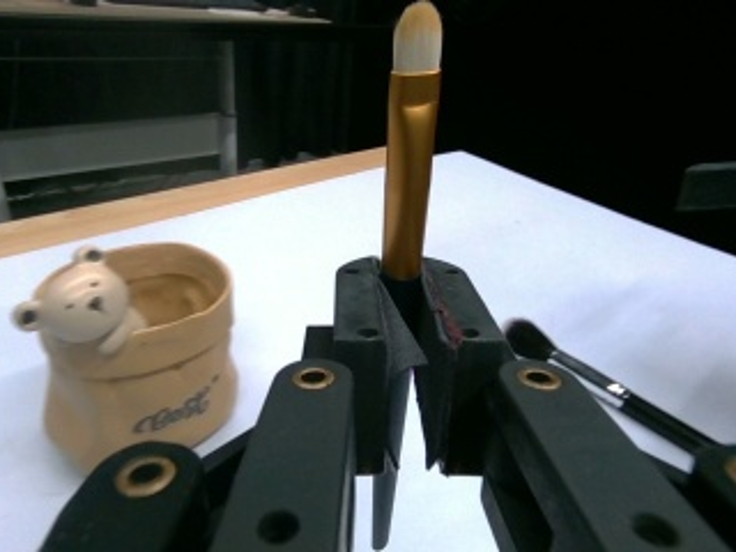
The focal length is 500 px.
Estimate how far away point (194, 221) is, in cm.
42.3
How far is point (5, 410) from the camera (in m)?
0.240
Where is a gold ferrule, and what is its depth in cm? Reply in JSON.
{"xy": [412, 88], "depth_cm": 8.8}
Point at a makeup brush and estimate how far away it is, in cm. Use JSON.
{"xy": [532, 343], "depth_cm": 30.8}
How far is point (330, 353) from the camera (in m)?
0.087
